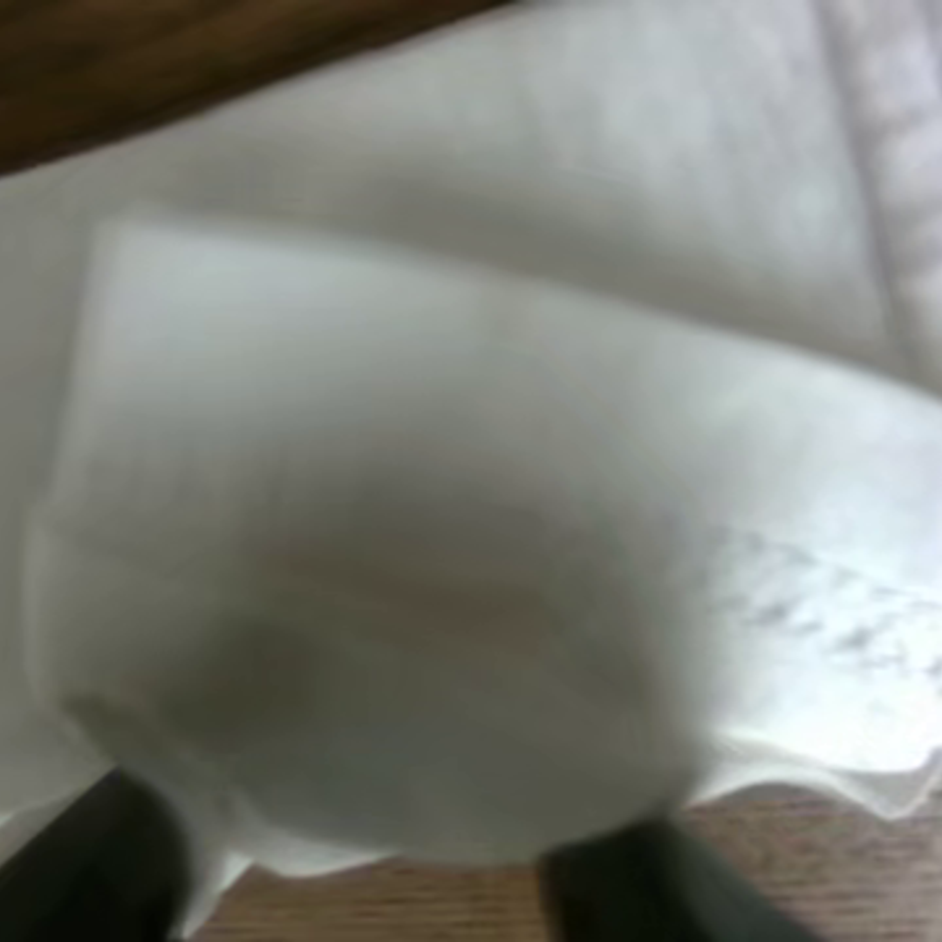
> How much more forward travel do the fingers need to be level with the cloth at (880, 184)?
Along where the gripper points, the separation between its tips and the cloth at (880, 184) is 1.0 cm.
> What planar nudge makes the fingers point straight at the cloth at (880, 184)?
For a straight-on approach to the cloth at (880, 184), shift the end effector 4.8 cm right and 6.3 cm up.
